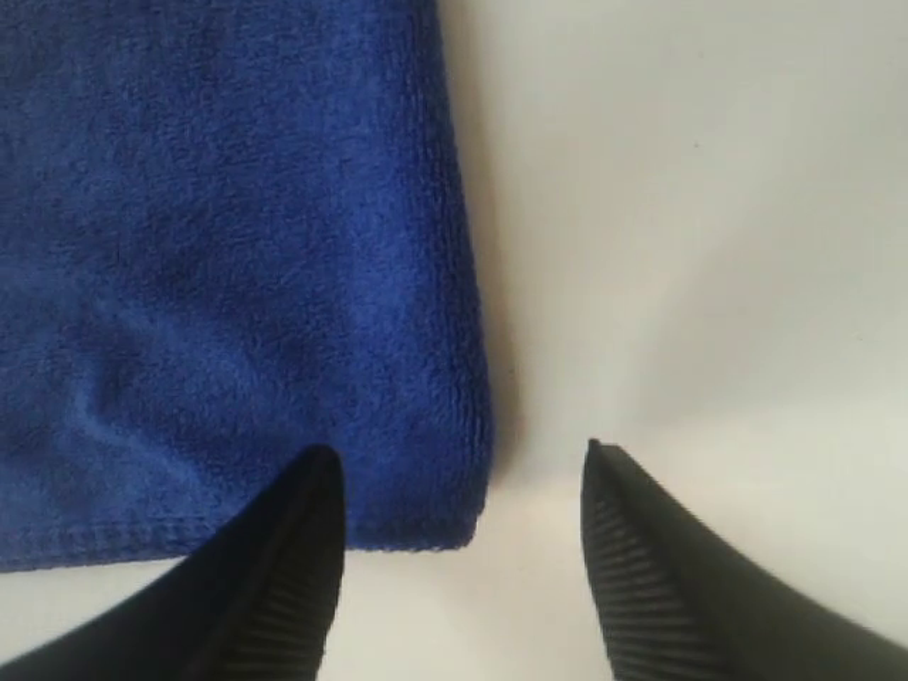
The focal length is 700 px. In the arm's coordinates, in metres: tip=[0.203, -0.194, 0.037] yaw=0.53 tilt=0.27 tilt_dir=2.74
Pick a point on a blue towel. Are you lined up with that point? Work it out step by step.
Blue towel: pixel (237, 283)
Spot straight below the gripper: (472, 465)
Error right in the picture ≈ -0.049 m
Error up in the picture ≈ 0.033 m
Picture right, in the arm's axes = (cos(yaw), sin(yaw)) = (cos(0.53), sin(0.53)) = (0.863, 0.506)
Picture up, in the arm's axes = (-sin(yaw), cos(yaw)) = (-0.506, 0.863)
Move = error right × picture right + error up × picture up = -0.049 × (0.863, 0.506) + 0.033 × (-0.506, 0.863) = (-0.059, 0.004) m
Goal = tip + move = (0.203, -0.194) + (-0.059, 0.004) = (0.144, -0.190) m
Distance to move = √((-0.059)² + 0.004²) = 0.059 m
Lined up (within 0.02 m)? 0.059 ≥ 0.02, so no
